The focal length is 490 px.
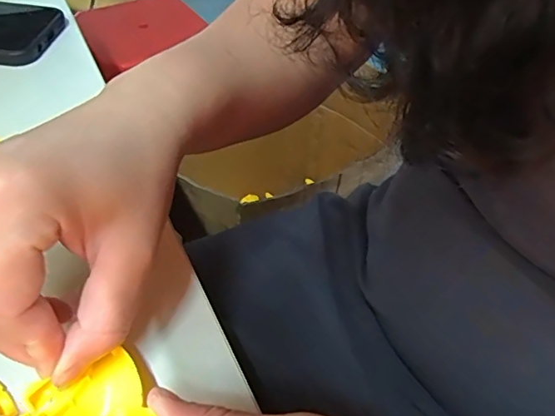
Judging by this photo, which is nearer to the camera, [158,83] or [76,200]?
[76,200]

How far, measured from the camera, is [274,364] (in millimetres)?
303

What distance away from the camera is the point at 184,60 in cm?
24.4

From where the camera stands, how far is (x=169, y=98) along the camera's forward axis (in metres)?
0.222

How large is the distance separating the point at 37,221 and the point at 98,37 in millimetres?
923

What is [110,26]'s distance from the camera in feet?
3.347

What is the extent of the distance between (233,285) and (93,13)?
3.020ft

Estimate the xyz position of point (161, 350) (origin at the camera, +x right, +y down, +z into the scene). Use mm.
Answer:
(-53, 65, 231)

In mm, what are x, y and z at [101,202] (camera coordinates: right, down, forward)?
(-65, -2, 186)

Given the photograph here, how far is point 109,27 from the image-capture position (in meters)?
1.015

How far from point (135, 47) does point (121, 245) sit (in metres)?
0.934

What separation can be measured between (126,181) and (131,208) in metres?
0.011

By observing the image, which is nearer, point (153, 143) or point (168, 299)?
point (153, 143)

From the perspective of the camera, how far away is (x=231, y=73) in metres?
0.265

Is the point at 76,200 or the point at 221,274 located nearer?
the point at 76,200

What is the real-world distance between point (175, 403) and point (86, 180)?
0.087 meters

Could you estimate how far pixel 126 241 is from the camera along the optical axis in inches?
7.74

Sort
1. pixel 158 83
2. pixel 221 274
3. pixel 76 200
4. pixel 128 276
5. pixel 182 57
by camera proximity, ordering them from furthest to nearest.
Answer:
pixel 221 274 > pixel 182 57 > pixel 158 83 > pixel 128 276 > pixel 76 200

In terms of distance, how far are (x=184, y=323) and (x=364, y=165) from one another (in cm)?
57.8

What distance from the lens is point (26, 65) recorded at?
387 millimetres

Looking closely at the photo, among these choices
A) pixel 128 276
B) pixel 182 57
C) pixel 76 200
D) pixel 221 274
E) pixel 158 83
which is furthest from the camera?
pixel 221 274

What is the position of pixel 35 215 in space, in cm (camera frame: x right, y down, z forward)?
(-8.1, 0.2, 16.8)

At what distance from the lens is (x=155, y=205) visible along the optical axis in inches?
8.10
